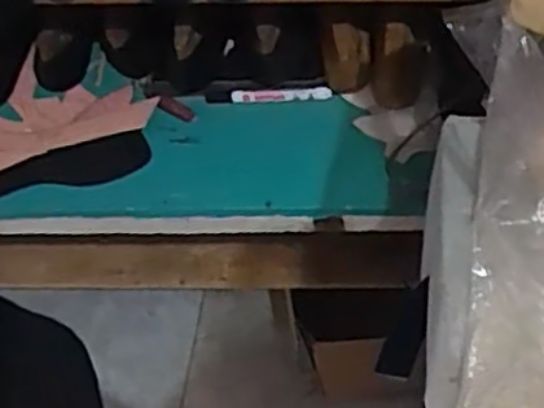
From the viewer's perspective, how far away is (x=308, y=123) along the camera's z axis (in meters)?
0.986

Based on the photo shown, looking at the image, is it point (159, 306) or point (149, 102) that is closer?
point (149, 102)

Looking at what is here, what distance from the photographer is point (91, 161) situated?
974 mm

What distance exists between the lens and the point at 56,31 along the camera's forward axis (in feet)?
3.332

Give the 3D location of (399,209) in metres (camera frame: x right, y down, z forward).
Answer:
(0.139, 0.006, 0.894)

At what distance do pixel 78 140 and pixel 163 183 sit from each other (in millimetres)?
128

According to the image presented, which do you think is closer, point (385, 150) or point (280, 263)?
point (385, 150)

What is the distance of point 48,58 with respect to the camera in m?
1.051

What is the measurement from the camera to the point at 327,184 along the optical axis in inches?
36.13

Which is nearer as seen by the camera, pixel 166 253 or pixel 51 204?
pixel 51 204

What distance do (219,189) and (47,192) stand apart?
0.193 m

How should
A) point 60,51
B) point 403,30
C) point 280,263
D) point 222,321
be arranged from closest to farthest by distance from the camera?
1. point 403,30
2. point 60,51
3. point 280,263
4. point 222,321

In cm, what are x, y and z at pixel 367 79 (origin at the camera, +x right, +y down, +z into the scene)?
(11.1, -14.5, 96.2)

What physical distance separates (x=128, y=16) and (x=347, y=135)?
28.6 centimetres

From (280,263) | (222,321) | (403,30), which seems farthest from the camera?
(222,321)

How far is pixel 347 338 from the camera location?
130.1 centimetres

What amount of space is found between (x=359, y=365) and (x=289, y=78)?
529 mm

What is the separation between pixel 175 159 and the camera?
97.1 cm

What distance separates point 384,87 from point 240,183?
19.9 cm

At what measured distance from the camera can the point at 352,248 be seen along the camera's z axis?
4.306ft

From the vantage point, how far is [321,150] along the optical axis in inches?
37.68

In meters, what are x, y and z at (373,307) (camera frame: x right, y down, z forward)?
(0.159, 0.163, 1.293)

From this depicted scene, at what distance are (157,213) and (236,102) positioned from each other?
0.556 ft
